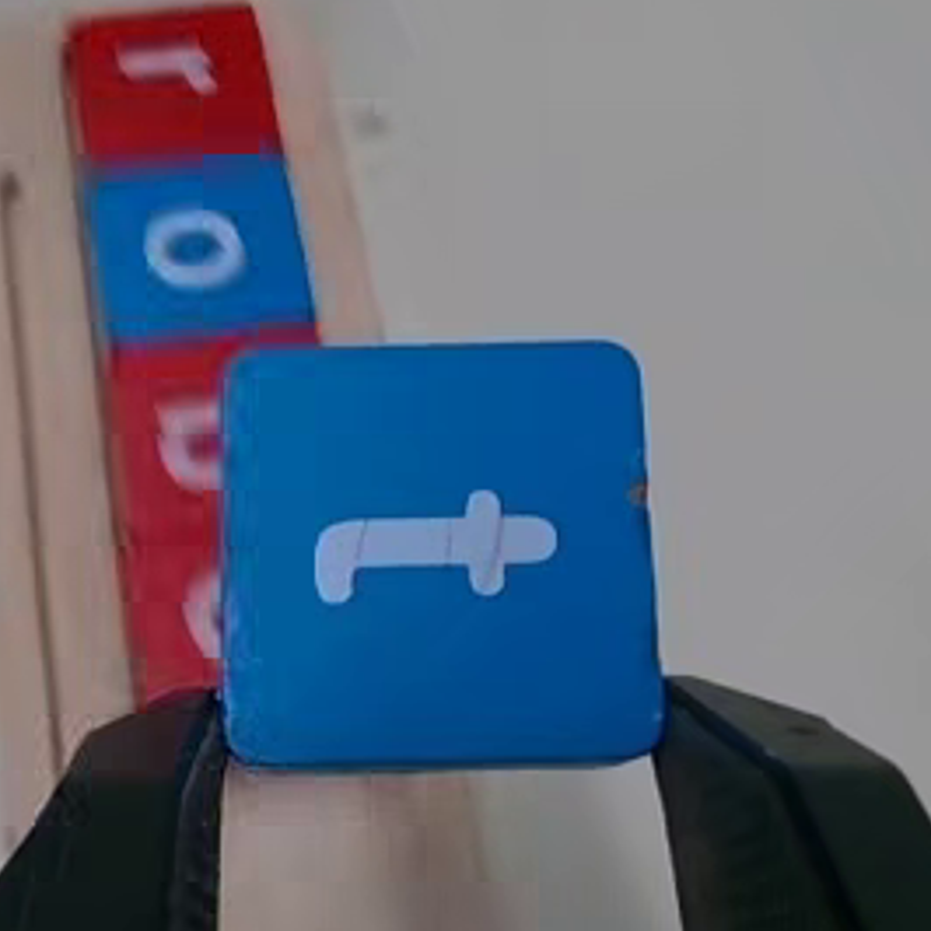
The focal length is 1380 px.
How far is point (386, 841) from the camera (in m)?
0.185
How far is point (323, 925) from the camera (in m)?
0.181
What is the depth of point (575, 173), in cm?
22.6
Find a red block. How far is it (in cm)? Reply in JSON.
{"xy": [162, 85], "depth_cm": 21.8}
